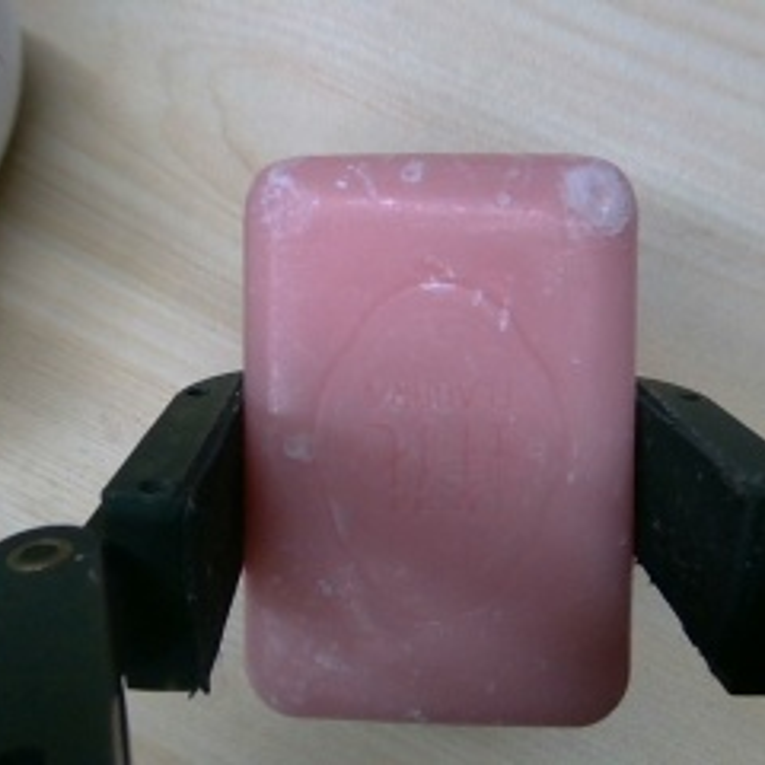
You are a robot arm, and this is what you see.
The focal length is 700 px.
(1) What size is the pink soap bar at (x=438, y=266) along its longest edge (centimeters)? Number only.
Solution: 7.0
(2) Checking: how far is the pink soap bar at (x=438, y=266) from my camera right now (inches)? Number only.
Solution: 3.3
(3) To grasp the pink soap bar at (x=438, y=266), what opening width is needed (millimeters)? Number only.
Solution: 48
